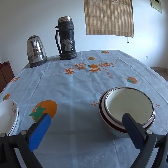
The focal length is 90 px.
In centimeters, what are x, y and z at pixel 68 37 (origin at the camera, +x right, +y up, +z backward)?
(-11.1, 32.5, -53.7)

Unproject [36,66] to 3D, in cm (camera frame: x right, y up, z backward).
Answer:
(-36.6, 14.1, -59.3)

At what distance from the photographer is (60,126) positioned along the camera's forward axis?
19.3cm

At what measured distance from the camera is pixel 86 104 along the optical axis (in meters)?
0.248

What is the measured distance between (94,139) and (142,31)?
2.598 metres

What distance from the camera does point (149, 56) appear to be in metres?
1.980

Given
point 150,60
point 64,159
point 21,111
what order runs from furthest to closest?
point 150,60, point 21,111, point 64,159

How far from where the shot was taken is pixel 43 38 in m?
1.590

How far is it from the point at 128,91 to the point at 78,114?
0.142 metres

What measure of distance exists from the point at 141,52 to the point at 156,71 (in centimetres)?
96.0

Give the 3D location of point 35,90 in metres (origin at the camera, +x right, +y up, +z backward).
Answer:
(-0.207, -0.025, -0.329)

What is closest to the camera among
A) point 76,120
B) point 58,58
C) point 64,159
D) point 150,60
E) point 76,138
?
point 64,159

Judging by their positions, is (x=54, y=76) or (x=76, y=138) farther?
(x=54, y=76)

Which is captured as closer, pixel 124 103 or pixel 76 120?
pixel 124 103

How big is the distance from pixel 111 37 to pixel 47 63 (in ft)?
5.600

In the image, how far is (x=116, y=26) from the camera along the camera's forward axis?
1577 millimetres

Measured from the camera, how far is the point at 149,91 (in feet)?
0.888

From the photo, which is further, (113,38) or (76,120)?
(113,38)

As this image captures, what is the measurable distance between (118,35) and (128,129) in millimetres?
2151

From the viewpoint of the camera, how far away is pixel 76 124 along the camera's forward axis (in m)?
0.198

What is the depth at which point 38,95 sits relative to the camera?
0.298 meters

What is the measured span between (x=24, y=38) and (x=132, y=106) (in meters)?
2.314

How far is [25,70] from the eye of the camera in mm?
564
